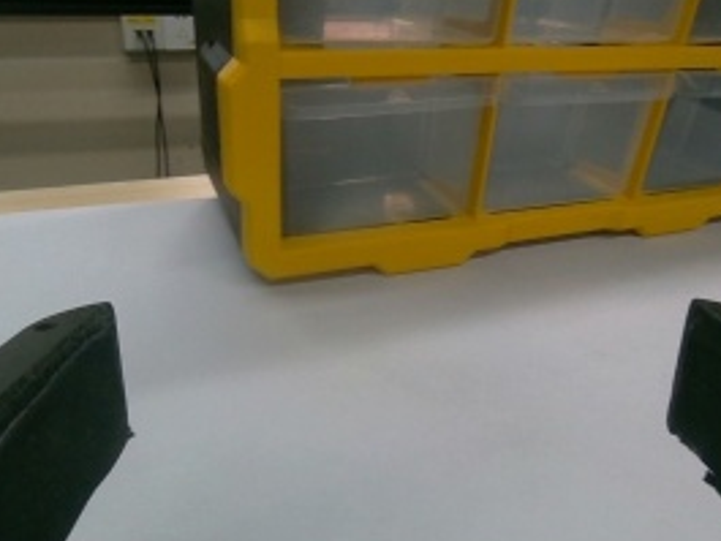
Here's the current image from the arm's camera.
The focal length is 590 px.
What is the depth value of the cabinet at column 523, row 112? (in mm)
Roughly 337 millimeters.

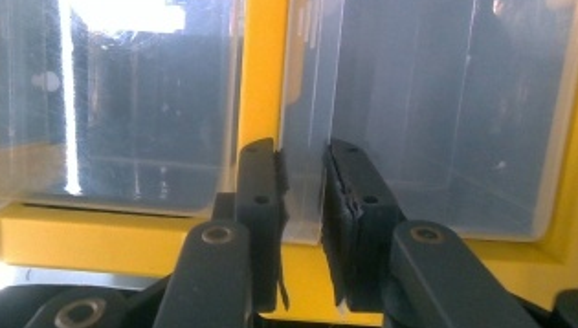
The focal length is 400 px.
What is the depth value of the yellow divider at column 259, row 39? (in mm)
Roughly 92 millimeters.

